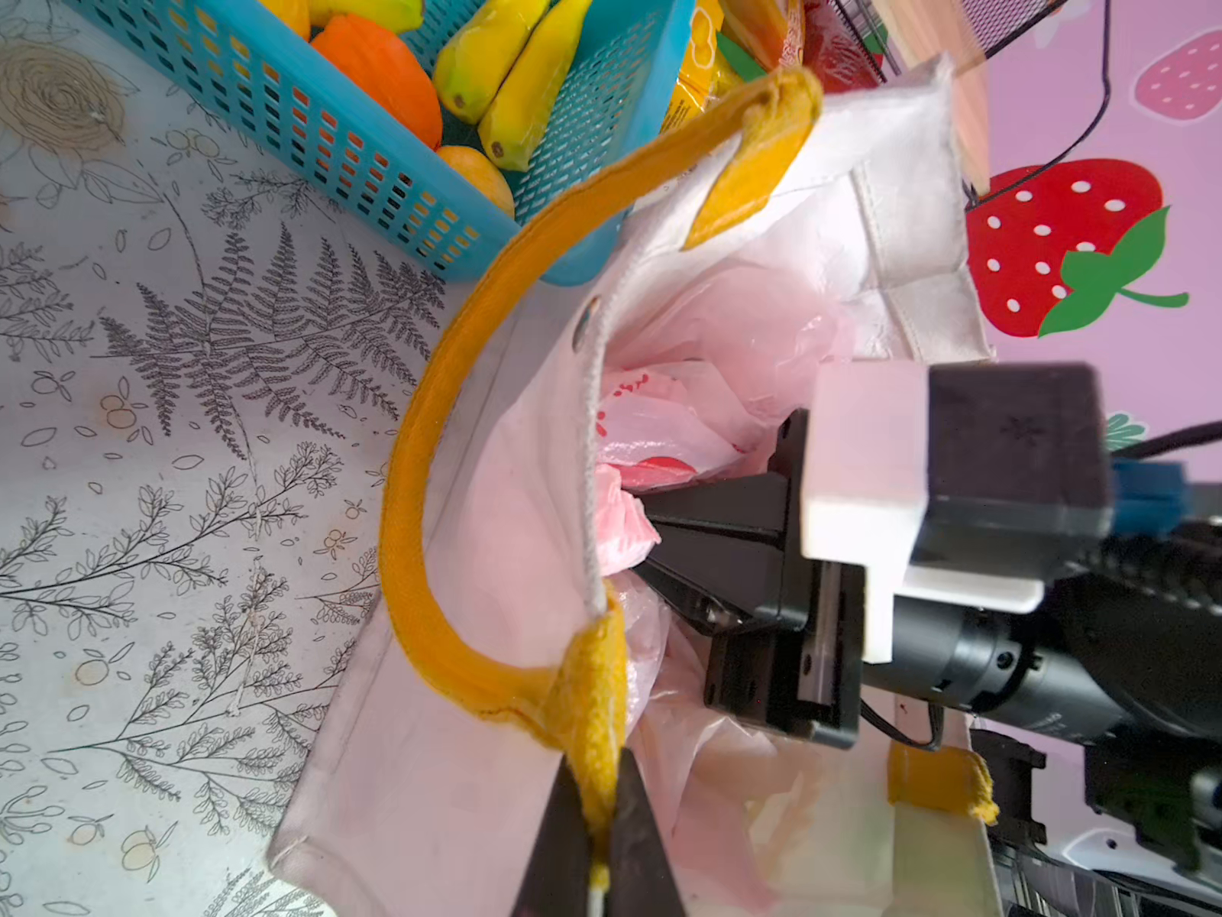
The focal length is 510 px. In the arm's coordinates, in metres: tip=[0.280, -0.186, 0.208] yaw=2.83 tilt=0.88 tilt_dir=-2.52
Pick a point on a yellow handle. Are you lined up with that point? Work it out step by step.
Yellow handle: pixel (561, 704)
Going straight down, the gripper lands at: (359, 665)
Gap right in the image ≈ -0.012 m, after correcting for the viewing angle (in raw pixels, the point is right of the landing spot)
Gap up in the image ≈ 0.014 m, after correcting for the viewing angle (in raw pixels, the point is below the landing spot)
Image right, in the arm's axes = (cos(yaw), sin(yaw)) = (cos(2.83), sin(2.83)) = (-0.952, 0.307)
Image up, in the arm's axes = (-sin(yaw), cos(yaw)) = (-0.307, -0.952)
Move = gap right * image right + gap up * image up = -0.012 * (-0.952, 0.307) + 0.014 * (-0.307, -0.952) = (0.007, -0.017) m
Target = tip + move = (0.280, -0.186) + (0.007, -0.017) = (0.287, -0.203) m
Length of the move = sqrt(0.007^2 + (-0.017)^2) = 0.018 m
Lined up (within 0.02 m)? 0.018 < 0.02, so yes
